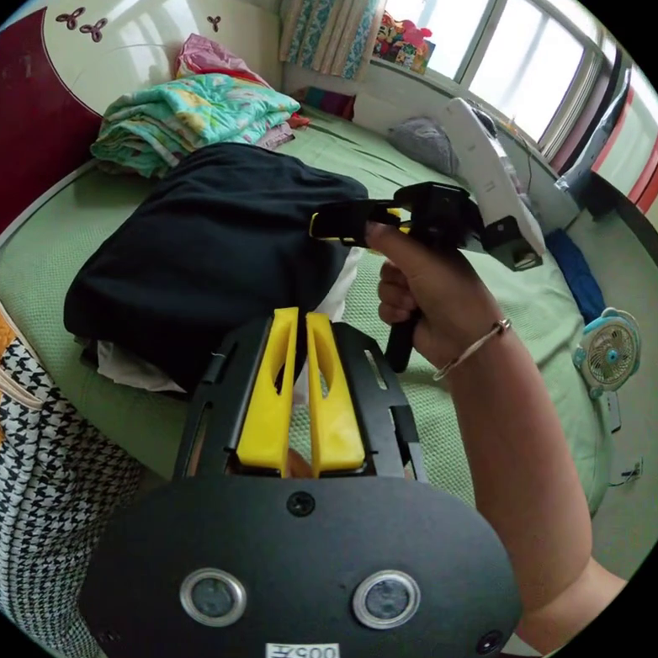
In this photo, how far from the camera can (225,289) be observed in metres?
0.18

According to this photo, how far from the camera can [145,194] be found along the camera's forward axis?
33.8 cm

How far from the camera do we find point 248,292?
7.64 inches

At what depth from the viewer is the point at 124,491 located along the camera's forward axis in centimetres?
31.1

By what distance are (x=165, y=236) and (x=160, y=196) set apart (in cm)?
7.1

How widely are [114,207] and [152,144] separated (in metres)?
0.15

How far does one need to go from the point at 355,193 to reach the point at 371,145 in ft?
2.60

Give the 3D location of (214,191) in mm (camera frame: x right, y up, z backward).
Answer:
(-115, 142, -200)

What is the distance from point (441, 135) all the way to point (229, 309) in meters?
1.26

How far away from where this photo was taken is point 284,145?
0.59m

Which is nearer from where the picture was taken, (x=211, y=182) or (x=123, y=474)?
(x=211, y=182)

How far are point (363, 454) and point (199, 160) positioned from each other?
0.34 m

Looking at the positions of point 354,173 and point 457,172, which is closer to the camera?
point 354,173

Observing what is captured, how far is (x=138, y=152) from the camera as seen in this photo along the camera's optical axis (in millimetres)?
266

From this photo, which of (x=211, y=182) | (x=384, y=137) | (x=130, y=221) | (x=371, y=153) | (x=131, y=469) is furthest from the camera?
(x=384, y=137)

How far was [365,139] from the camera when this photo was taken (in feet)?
2.75

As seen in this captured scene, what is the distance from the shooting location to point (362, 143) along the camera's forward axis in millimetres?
792

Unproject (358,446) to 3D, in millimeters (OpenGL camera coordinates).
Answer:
(10, -36, -68)

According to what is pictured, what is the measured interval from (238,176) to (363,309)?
233mm

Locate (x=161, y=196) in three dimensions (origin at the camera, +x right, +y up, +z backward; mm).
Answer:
(-172, 140, -185)

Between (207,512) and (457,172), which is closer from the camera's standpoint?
(207,512)

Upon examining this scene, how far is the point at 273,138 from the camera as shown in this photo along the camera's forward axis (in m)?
0.52

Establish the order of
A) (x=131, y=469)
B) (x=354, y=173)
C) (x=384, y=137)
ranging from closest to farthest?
1. (x=131, y=469)
2. (x=354, y=173)
3. (x=384, y=137)
